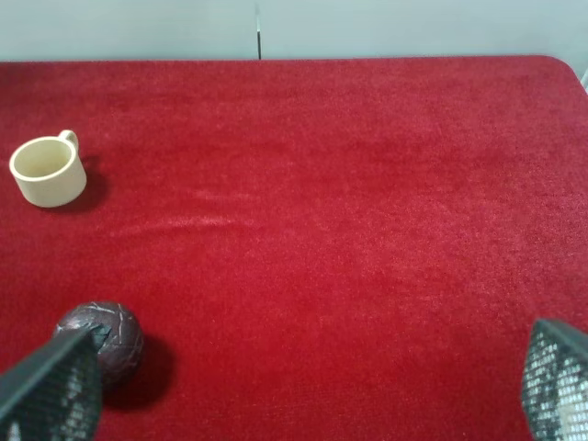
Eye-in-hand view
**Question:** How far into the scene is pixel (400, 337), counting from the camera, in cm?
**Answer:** 42.1 cm

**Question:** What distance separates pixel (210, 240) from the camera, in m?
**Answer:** 0.477 m

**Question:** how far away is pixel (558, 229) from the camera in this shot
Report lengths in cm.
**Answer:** 49.4 cm

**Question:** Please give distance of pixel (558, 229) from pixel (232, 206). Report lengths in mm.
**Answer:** 287 mm

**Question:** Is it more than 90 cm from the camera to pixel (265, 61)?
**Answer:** No

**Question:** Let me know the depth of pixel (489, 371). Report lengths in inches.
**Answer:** 15.9 in

